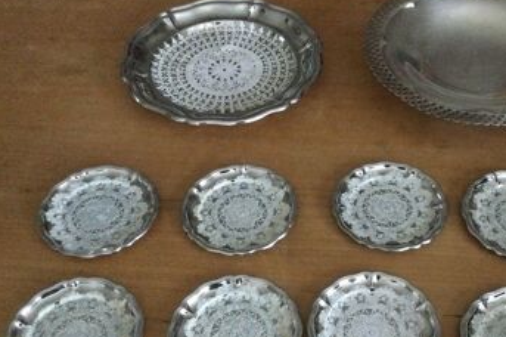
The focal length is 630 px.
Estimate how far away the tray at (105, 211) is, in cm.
56.1
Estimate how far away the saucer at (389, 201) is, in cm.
56.4
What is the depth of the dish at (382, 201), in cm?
56.4
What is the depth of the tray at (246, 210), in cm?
56.2
